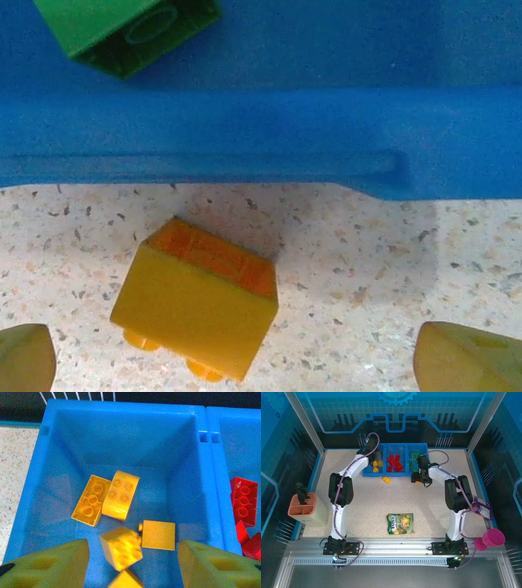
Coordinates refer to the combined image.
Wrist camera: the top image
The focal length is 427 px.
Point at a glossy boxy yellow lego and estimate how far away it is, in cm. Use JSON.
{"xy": [195, 297], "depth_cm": 8.9}
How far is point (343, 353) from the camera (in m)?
0.119
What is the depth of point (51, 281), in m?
0.124
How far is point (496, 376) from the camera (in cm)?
6.7
